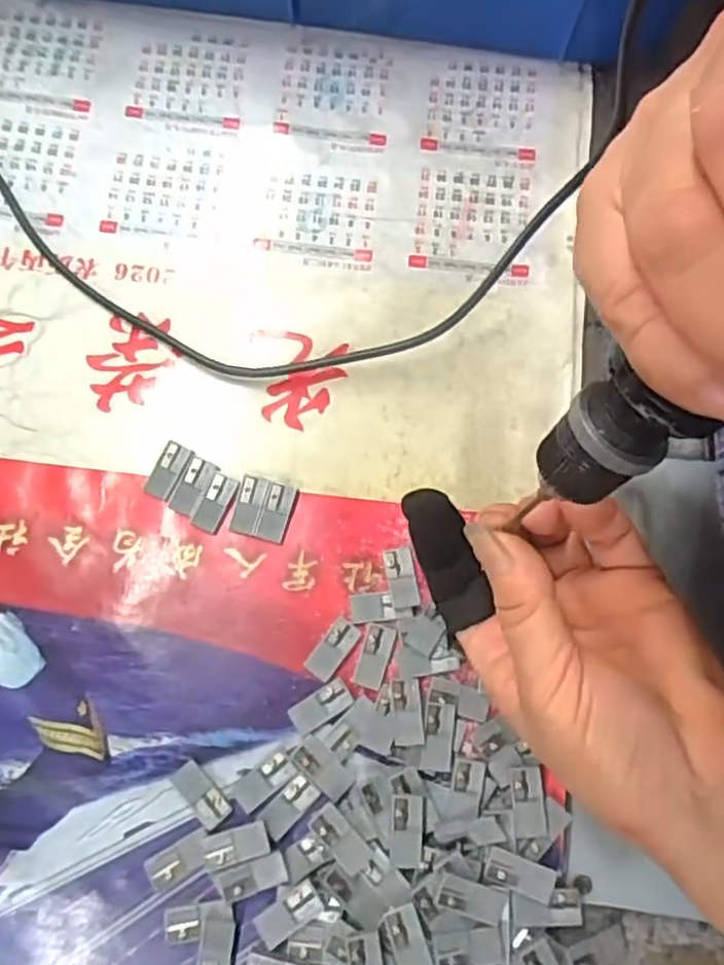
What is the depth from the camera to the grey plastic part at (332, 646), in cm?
31.8
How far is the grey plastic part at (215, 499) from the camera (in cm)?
33.4
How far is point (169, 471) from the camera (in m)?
0.33
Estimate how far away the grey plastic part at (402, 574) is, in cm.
32.4
